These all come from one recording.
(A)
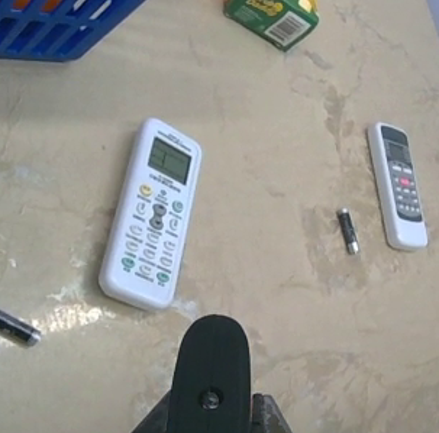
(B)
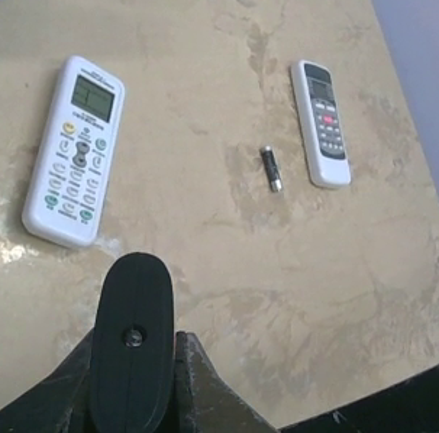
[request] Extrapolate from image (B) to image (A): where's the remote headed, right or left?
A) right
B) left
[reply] A) right
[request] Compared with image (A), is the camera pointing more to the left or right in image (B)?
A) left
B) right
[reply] B) right
